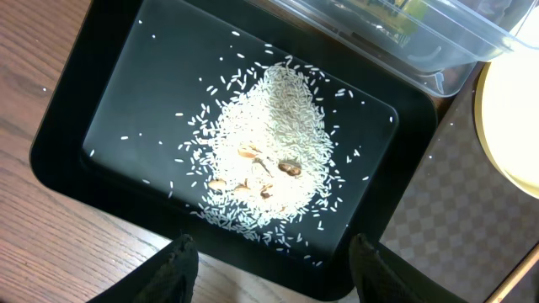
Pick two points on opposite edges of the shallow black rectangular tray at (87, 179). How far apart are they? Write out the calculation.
Physical size: about 27.6 cm
Opposite edges: (68, 61), (398, 200)
Size in pixels = sqrt((398 - 68)^2 + (200 - 61)^2) = 358 px
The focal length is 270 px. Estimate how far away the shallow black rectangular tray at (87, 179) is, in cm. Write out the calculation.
Depth = focal length * physical size / size in pixels = 270 * 27.6 / 358 = 20.8 cm
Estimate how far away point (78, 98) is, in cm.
21.5
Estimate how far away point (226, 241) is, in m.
0.244
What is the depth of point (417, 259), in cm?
26.7
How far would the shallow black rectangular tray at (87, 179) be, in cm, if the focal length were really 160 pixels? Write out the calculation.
Depth = focal length * physical size / size in pixels = 160 * 27.6 / 358 = 12.3 cm
